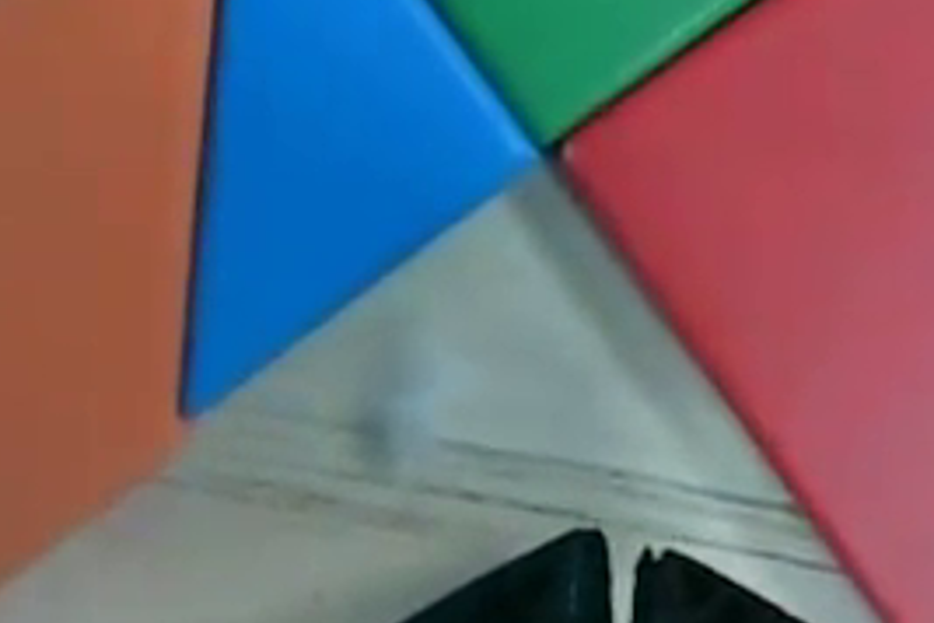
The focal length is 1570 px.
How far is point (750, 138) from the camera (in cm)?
13.2
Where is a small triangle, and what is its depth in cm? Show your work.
Pixel: (358, 134)
Endpoints: (215, 95), (511, 124)
Apparent size = √((511 − 215)² + (124 − 95)²) = 297 px
Actual size ≈ 2.4 cm
Depth = focal length × actual size ÷ apparent size = 1570 × 2.4 ÷ 297 = 12.7 cm
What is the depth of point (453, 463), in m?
0.141
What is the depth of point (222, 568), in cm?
14.0
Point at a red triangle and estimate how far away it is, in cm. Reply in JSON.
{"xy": [904, 197], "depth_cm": 13.4}
